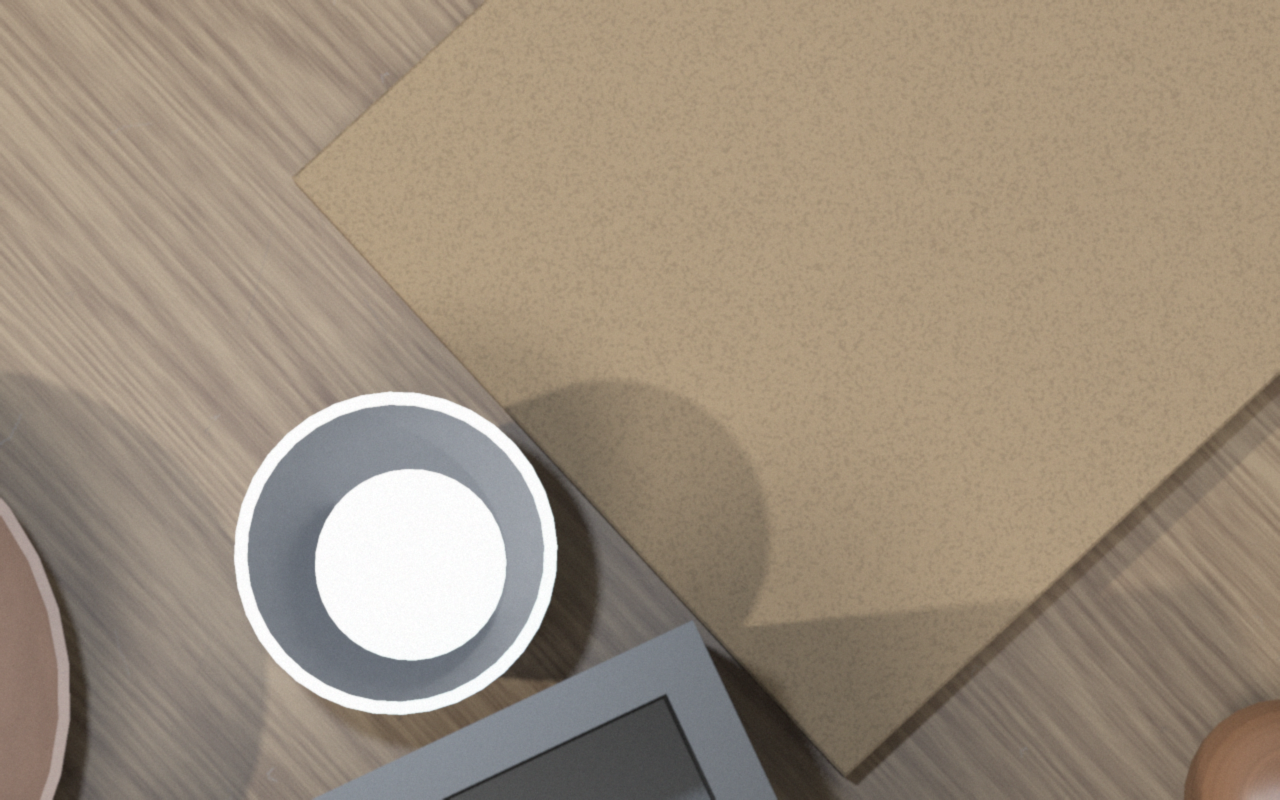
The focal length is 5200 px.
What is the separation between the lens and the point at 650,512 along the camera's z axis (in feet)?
4.715

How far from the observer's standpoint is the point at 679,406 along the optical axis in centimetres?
143.9

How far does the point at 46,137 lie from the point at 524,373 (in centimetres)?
15.3

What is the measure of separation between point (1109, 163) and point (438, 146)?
0.186 m

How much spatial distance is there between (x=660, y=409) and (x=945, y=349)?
0.265 feet

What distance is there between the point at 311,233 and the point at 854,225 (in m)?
0.154

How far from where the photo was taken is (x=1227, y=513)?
146.0 cm

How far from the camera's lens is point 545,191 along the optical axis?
1.443m

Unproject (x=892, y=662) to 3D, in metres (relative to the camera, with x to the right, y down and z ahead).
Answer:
(0.070, 0.072, 1.434)

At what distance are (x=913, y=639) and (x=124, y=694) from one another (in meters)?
0.222

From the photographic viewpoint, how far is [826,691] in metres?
1.434

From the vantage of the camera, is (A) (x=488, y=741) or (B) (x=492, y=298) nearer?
(A) (x=488, y=741)

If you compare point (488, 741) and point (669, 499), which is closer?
point (488, 741)

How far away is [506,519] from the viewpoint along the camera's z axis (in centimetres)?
143.3

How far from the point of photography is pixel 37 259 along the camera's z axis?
4.805ft

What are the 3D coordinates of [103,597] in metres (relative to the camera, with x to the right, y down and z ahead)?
(-0.151, 0.055, 1.458)

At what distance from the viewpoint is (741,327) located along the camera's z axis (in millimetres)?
1440

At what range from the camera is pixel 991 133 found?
1.444 metres

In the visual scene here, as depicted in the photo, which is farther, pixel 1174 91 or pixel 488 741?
pixel 1174 91

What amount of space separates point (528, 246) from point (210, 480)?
4.43 inches

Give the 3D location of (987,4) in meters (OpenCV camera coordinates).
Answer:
(0.097, -0.110, 1.446)
